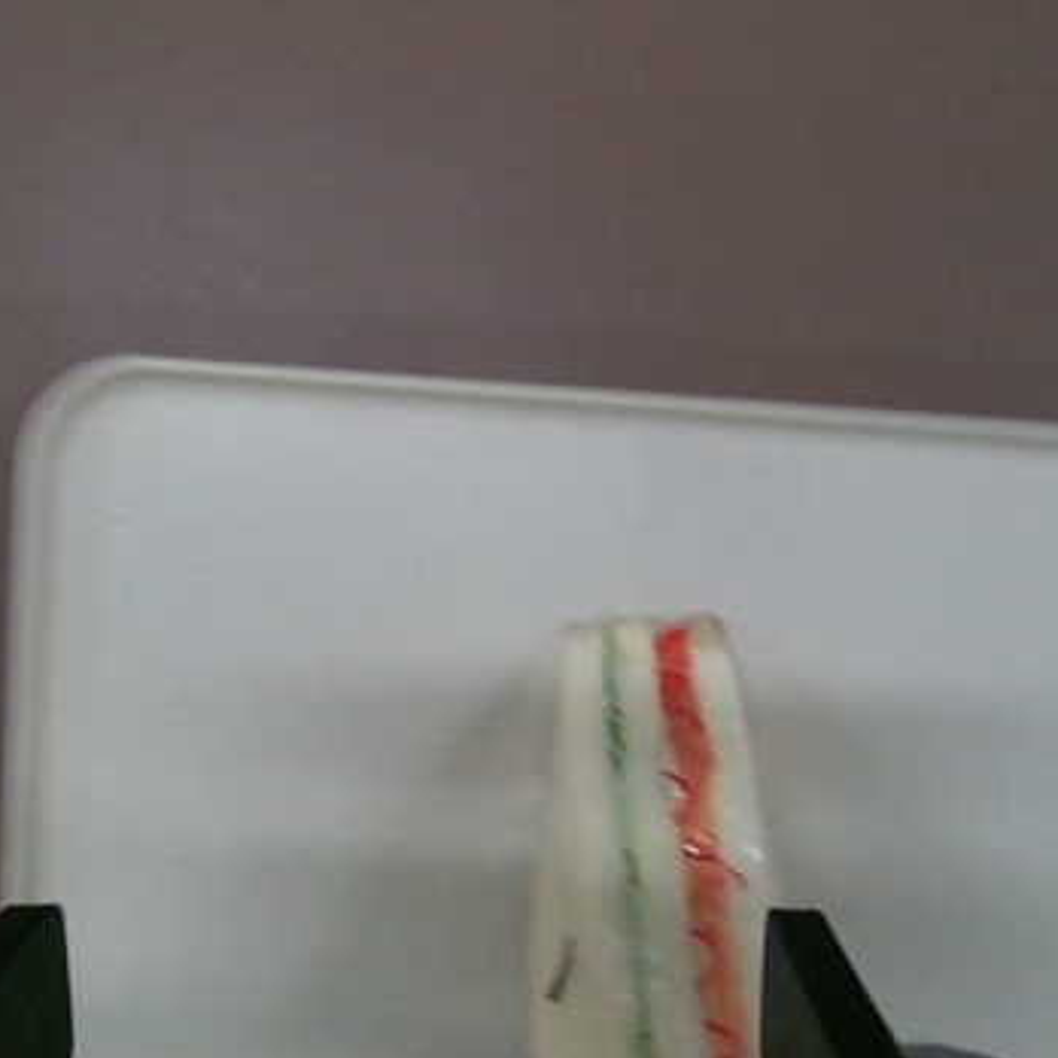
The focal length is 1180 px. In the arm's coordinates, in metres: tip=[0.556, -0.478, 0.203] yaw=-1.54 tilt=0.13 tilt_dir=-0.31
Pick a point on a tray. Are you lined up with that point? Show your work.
Tray: pixel (299, 585)
Going straight down, the gripper lands at: (442, 691)
Offset right in the image: about -0.042 m
Offset up in the image: about 0.033 m
Image right, in the arm's axes = (cos(yaw), sin(yaw)) = (cos(-1.54), sin(-1.54)) = (0.031, -1.000)
Image up, in the arm's axes = (-sin(yaw), cos(yaw)) = (1.000, 0.031)
Move = offset right * image right + offset up * image up = -0.042 * (0.031, -1.000) + 0.033 * (1.000, 0.031) = (0.032, 0.043) m
Goal = tip + move = (0.556, -0.478) + (0.032, 0.043) = (0.588, -0.435) m
Distance to move = sqrt(0.032^2 + 0.043^2) = 0.054 m
Lined up (within 0.02 m)? 0.054 >= 0.02, so no
